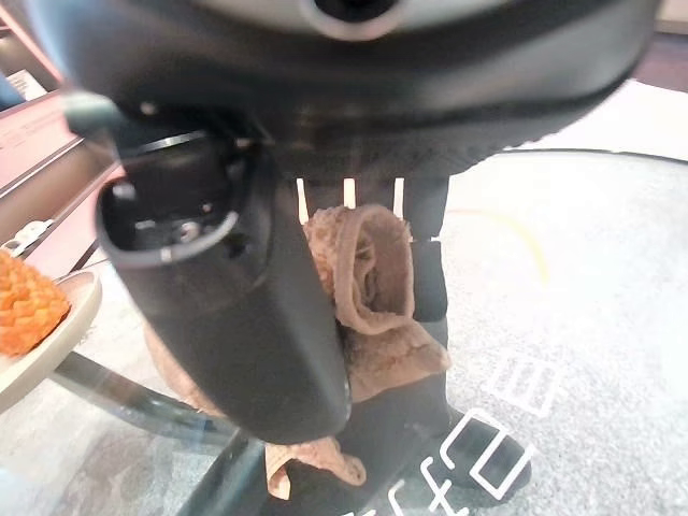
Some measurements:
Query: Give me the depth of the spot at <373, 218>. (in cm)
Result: 8.7 cm
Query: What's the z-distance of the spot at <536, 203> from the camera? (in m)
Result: 0.205 m
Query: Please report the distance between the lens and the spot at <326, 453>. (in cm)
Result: 11.4 cm
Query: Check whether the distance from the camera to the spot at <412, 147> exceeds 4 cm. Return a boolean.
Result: true
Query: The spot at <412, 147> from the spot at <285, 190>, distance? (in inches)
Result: 1.0 in
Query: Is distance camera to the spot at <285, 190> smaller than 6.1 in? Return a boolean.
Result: true
